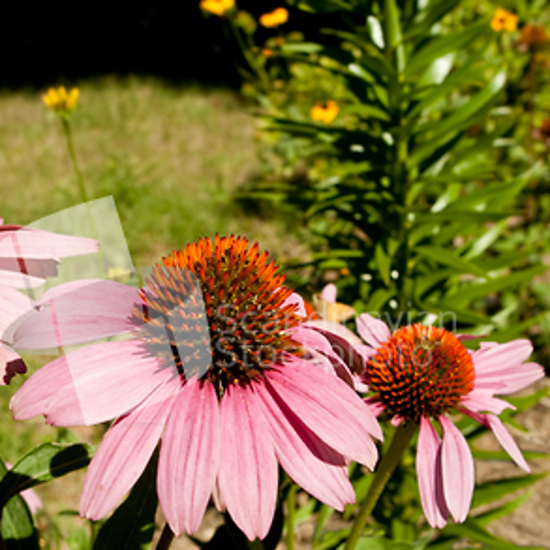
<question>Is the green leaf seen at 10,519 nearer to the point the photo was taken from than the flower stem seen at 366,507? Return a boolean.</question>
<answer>False</answer>
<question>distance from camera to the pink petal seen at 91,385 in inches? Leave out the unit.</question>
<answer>5.9</answer>
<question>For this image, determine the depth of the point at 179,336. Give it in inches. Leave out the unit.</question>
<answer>6.3</answer>
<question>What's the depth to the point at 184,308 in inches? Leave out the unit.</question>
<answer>6.4</answer>
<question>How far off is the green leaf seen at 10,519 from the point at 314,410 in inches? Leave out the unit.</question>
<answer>4.2</answer>
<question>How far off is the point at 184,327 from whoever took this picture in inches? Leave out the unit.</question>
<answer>6.3</answer>
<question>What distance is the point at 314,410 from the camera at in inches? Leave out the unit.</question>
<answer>6.1</answer>
